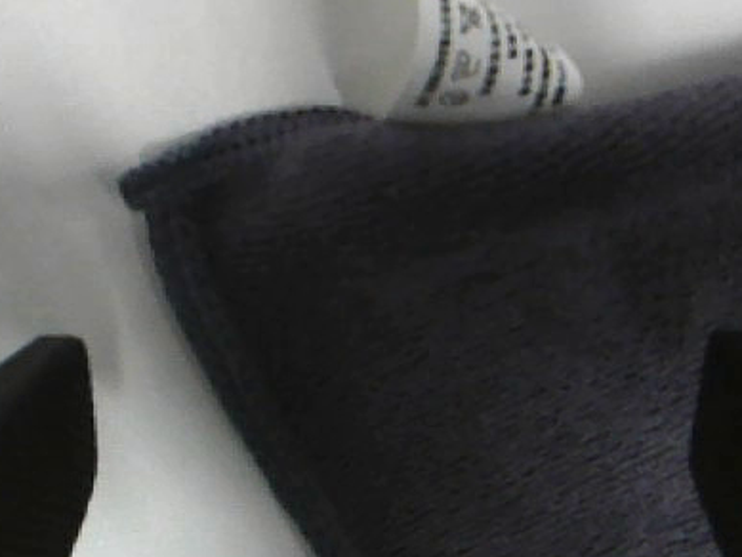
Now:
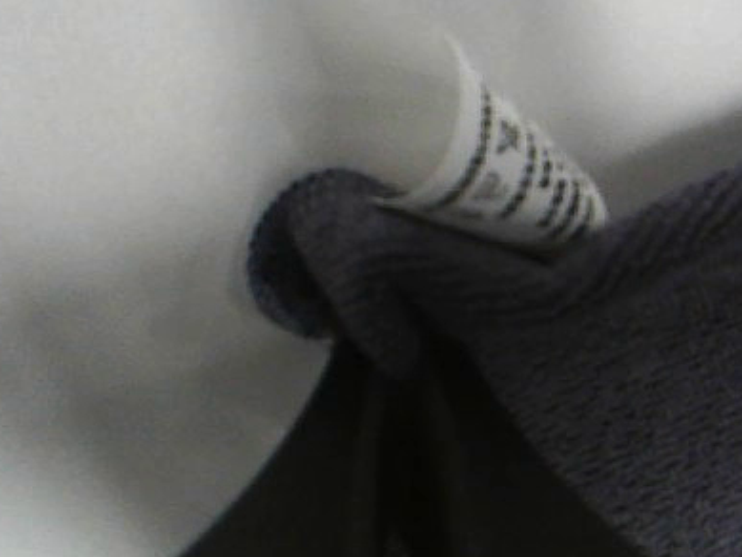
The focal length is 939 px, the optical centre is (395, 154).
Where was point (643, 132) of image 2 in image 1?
[652, 59]
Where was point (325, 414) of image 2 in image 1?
on the gripper
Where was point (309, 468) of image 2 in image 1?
on the gripper
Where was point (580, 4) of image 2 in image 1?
out of view
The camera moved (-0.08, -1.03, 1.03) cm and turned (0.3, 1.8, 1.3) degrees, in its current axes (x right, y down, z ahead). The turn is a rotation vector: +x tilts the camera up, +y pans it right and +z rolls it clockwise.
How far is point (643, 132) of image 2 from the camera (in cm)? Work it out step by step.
Same point in image 1: (652, 59)
Lens distortion: small
With the camera's turn undone = (652, 59) rotated by (-0.3, -1.8, -1.3) degrees = (618, 59)
Shift in y = 59 - 132 = -73 px
Pixels from centre = 59 - 154 = -95 px
Depth = (focal length * move down - pixels from centre * move ahead) / shift = (939 * (-1.03) - (-95) * 1.03) / (-73) = (-967.17 - (-97.85)) / (-73) = -869.32 / (-73) = 11.9 cm
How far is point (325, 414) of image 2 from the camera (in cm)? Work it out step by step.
Same point in image 1: it moves with the camera, so can't triangulate
Depth: about 9.5 cm
